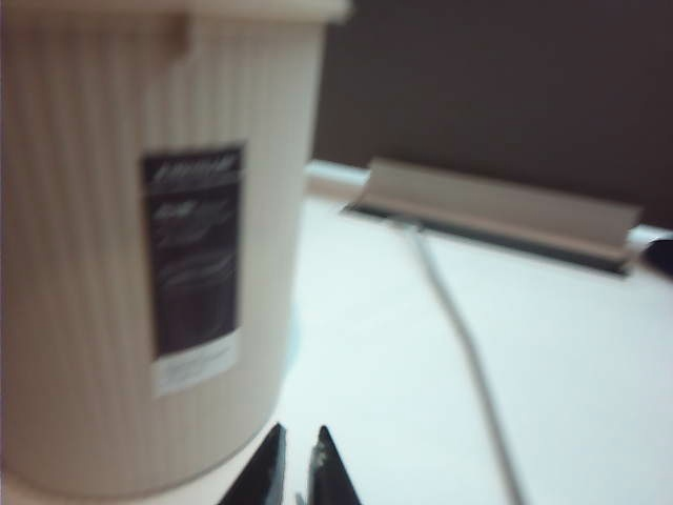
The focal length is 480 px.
the low grey rail span	36.9 centimetres.
more distant: the trash can or the table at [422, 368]	The table.
estimated 3D distance, the trash can at [84, 264] to the low grey rail at [505, 210]	59.1 centimetres.
